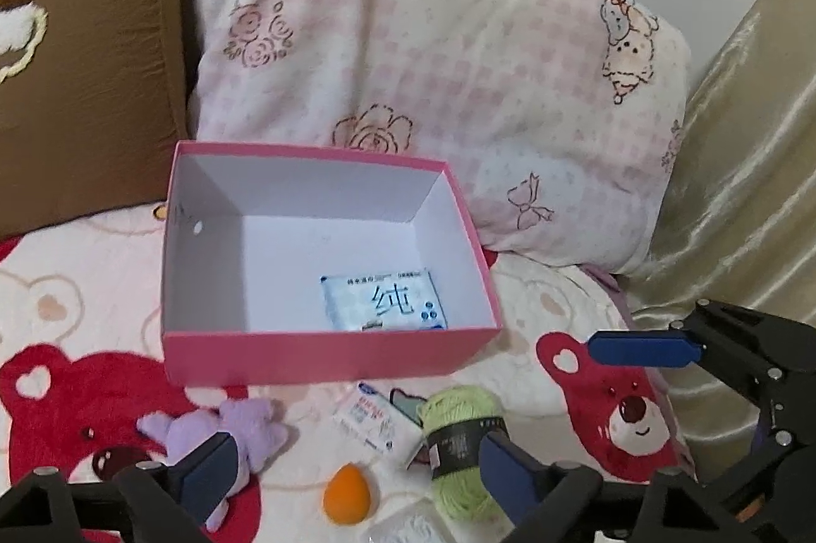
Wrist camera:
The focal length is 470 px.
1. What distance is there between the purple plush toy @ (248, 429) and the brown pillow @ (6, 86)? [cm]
~41.3cm
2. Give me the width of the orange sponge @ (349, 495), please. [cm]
Around 4.0cm across.
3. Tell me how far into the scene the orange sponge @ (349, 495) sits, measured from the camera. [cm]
Around 38.5cm.
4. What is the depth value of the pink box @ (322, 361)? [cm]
That's 40.0cm.
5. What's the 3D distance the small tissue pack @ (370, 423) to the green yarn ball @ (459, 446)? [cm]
The distance is about 8.6cm.
